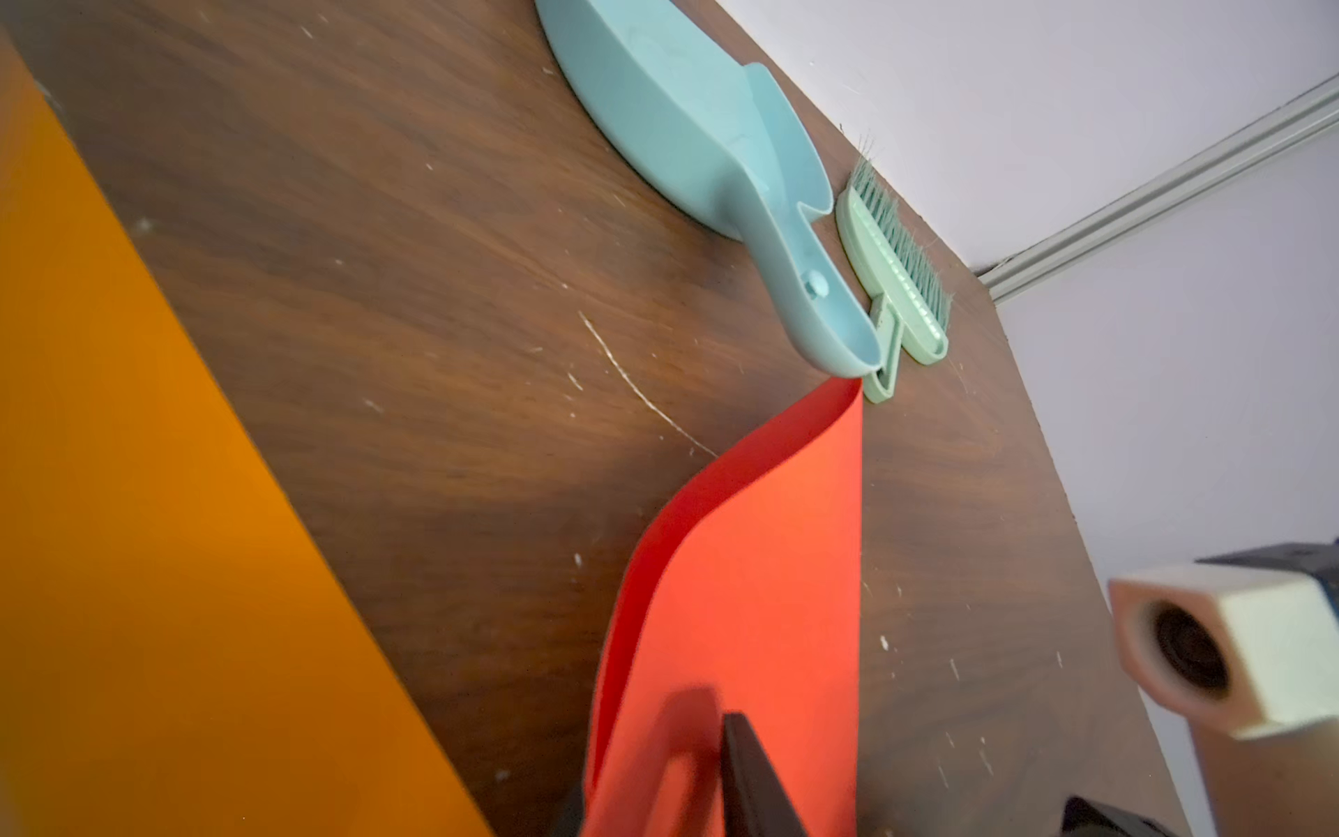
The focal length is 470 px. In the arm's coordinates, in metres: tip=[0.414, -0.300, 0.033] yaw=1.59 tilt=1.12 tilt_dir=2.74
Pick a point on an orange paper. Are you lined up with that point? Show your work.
Orange paper: pixel (694, 664)
Spot straight below the gripper: (671, 721)
Offset right in the picture ≈ -0.003 m
Offset up in the picture ≈ 0.009 m
Picture right, in the arm's axes = (cos(yaw), sin(yaw)) = (cos(1.59), sin(1.59)) = (-0.019, 1.000)
Picture up, in the arm's axes = (-sin(yaw), cos(yaw)) = (-1.000, -0.019)
Move = offset right × picture right + offset up × picture up = -0.003 × (-0.019, 1.000) + 0.009 × (-1.000, -0.019) = (-0.009, -0.003) m
Target = tip + move = (0.414, -0.300) + (-0.009, -0.003) = (0.405, -0.303) m
Length of the move = √((-0.009)² + (-0.003)²) = 0.009 m
Lined up (within 0.02 m)? 0.009 < 0.02, so yes
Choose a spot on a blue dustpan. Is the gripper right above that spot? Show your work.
Blue dustpan: pixel (708, 169)
Spot straight below the gripper: (671, 721)
Offset right in the picture ≈ 0.001 m
Offset up in the picture ≈ 0.148 m
Picture right, in the arm's axes = (cos(yaw), sin(yaw)) = (cos(1.59), sin(1.59)) = (-0.019, 1.000)
Picture up, in the arm's axes = (-sin(yaw), cos(yaw)) = (-1.000, -0.019)
Move = offset right × picture right + offset up × picture up = 0.001 × (-0.019, 1.000) + 0.148 × (-1.000, -0.019) = (-0.148, -0.002) m
Target = tip + move = (0.414, -0.300) + (-0.148, -0.002) = (0.266, -0.302) m
Length of the move = √((-0.148)² + (-0.002)²) = 0.148 m
Lined up (within 0.02 m)? 0.148 ≥ 0.02, so no
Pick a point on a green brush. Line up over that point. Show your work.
Green brush: pixel (895, 271)
Spot straight below the gripper: (671, 721)
Offset right in the picture ≈ 0.172 m
Offset up in the picture ≈ 0.232 m
Picture right, in the arm's axes = (cos(yaw), sin(yaw)) = (cos(1.59), sin(1.59)) = (-0.019, 1.000)
Picture up, in the arm's axes = (-sin(yaw), cos(yaw)) = (-1.000, -0.019)
Move = offset right × picture right + offset up × picture up = 0.172 × (-0.019, 1.000) + 0.232 × (-1.000, -0.019) = (-0.235, 0.168) m
Target = tip + move = (0.414, -0.300) + (-0.235, 0.168) = (0.179, -0.132) m
Length of the move = √((-0.235)² + 0.168²) = 0.289 m
Lined up already (within 0.02 m)? 0.289 ≥ 0.02, so no
